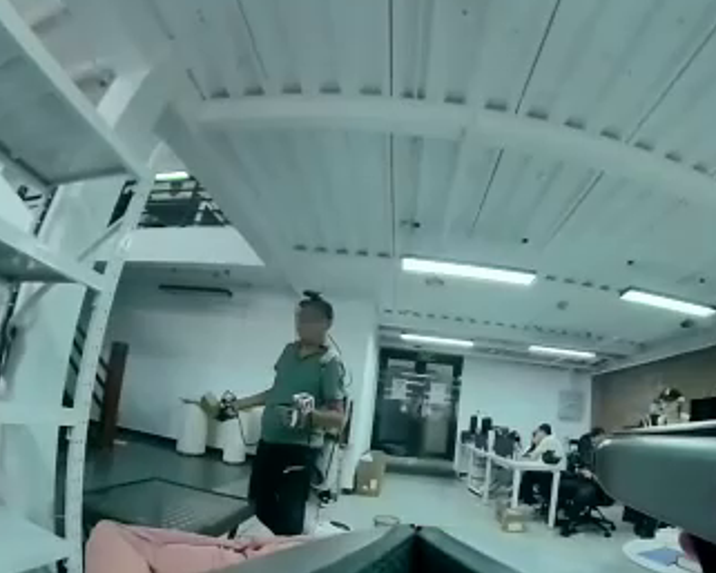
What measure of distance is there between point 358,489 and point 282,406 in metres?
3.350

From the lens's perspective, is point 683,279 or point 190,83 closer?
point 190,83

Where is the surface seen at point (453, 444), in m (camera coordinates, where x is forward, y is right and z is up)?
(4.710, 1.466, -2.446)

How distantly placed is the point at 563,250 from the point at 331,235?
94.34 inches

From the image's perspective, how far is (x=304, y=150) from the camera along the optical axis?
2565mm

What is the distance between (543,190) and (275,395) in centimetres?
237.9

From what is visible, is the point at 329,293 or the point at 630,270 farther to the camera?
the point at 329,293

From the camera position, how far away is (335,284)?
4.856 m

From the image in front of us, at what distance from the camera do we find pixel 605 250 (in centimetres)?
284.7

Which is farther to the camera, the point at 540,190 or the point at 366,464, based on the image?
the point at 366,464

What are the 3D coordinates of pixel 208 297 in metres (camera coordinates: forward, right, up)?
(4.772, -2.121, -0.108)

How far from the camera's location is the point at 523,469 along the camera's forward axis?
3.161 metres

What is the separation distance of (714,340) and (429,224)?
430.3 centimetres

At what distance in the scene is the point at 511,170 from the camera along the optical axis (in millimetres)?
2297

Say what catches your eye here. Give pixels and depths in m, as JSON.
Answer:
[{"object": "standing person", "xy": [295, 440], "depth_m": 1.670}]

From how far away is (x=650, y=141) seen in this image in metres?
1.648

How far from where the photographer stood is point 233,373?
440.8 centimetres

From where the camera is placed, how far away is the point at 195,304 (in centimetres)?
476.0
